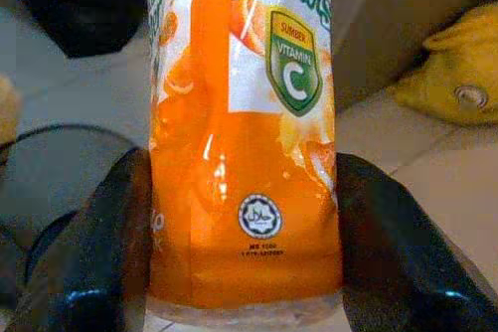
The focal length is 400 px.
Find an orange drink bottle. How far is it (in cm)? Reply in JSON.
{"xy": [242, 94], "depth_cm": 8.1}
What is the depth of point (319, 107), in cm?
8.7
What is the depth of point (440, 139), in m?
0.873
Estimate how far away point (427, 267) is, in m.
0.061
